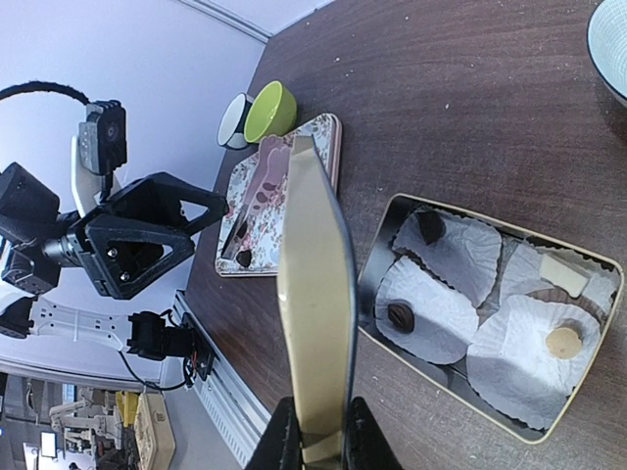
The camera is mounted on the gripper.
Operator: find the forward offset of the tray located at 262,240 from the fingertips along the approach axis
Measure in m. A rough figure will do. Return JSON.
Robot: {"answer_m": 0.40}
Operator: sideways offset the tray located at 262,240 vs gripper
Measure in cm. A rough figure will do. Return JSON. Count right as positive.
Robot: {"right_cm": -9}
